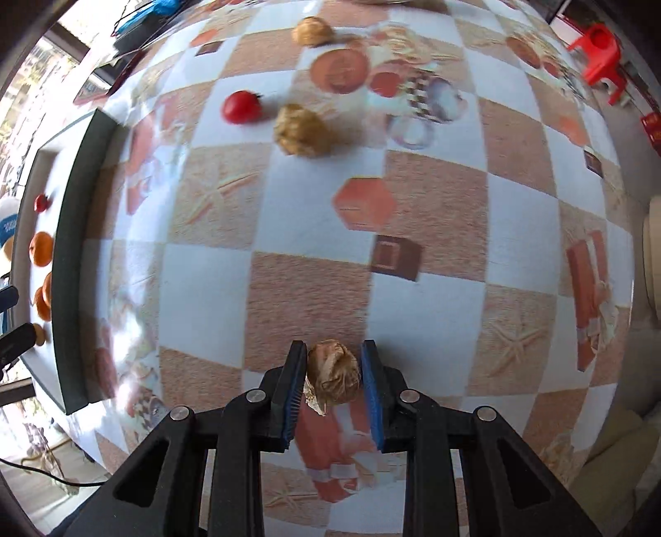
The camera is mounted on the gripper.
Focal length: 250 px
Measure the straight-line distance from pixel (x=293, y=319) to pixel (x=296, y=445). Give it in m.
Around 0.078 meters.
the depth at pixel (x=296, y=445)? Give it in m.
Pixel (x=296, y=445) sits about 0.127 meters away.
Does pixel (x=331, y=380) fall at a range of less than 0.2 meters from the camera? Return a boolean.
true
Distance of pixel (x=397, y=118) from camera < 0.2 meters? Return a boolean.
true
I want to know how far pixel (x=463, y=281) is from the camera. Give it in m.
It's roughly 0.121 meters from the lens.
